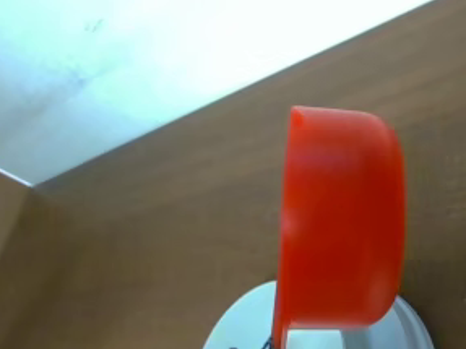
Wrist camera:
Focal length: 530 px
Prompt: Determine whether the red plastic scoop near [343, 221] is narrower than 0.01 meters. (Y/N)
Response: N

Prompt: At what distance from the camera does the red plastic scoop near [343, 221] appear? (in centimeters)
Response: Approximately 10.2 centimeters.

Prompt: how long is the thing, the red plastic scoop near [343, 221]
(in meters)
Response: My estimate is 0.047 meters.

